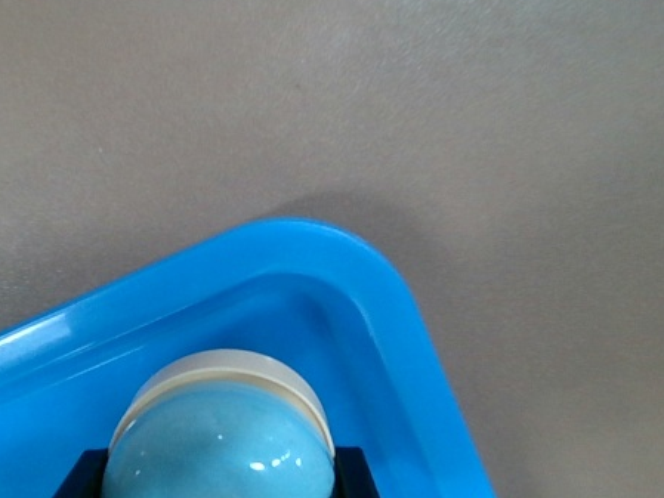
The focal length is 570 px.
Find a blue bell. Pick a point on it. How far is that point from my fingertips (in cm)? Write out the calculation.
Where the fingertips would meet: pixel (221, 472), depth: about 16.4 cm
Blue bell: pixel (215, 491), depth: about 11.6 cm
Ahead = object depth - fingertip depth = 11.6 - 16.4 = -4.8 cm
Right of the fingertips: about 0.2 cm
Down from the fingertips: about -1.4 cm
Total distance = sqrt(ahead^2 + right^2 + down^2) = sqrt((-4.8)^2 + 0.2^2 + (-1.4)^2) = 5.0 cm
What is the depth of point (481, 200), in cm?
17.5
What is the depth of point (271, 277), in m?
0.15
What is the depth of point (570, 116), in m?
0.17
